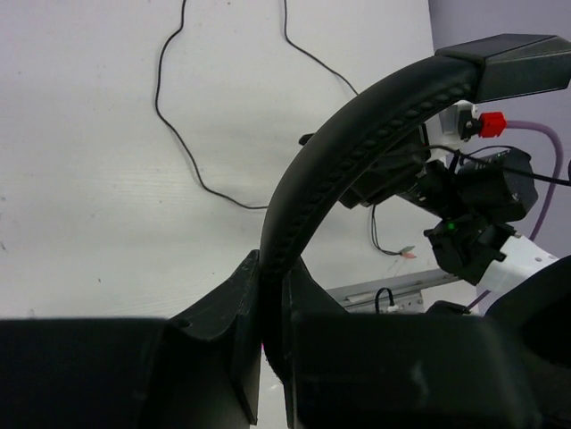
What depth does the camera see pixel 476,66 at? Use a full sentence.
Relative to the camera, pixel 476,66 sits at a depth of 8.2 centimetres.
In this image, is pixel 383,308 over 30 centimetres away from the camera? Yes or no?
Yes
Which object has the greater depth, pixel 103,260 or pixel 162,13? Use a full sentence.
Looking at pixel 103,260 and pixel 162,13, the one further back is pixel 162,13.
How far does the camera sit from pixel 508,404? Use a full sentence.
The range from the camera to pixel 508,404 is 3.0 centimetres.
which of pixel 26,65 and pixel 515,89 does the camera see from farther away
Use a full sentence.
Looking at pixel 26,65 and pixel 515,89, the one further back is pixel 26,65.
